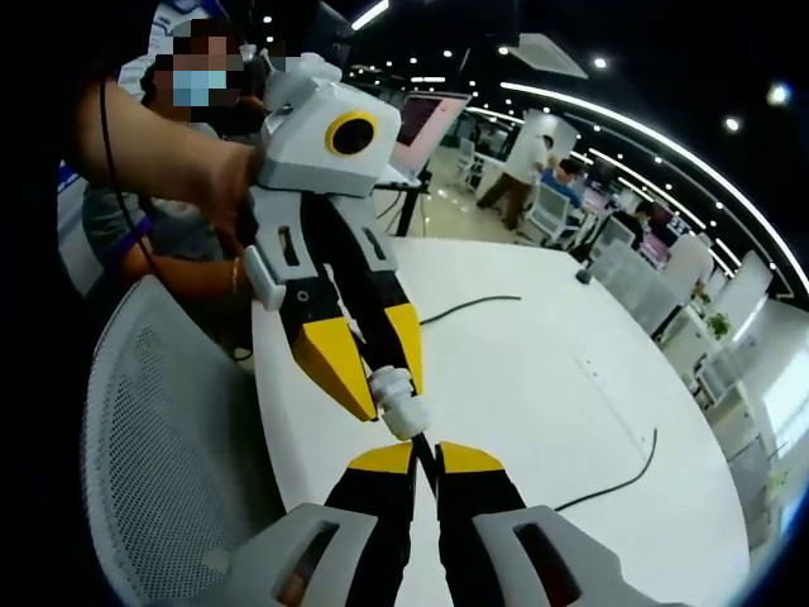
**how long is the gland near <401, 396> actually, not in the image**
Approx. 3.3 cm

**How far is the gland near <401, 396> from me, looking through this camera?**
Approx. 11.0 cm

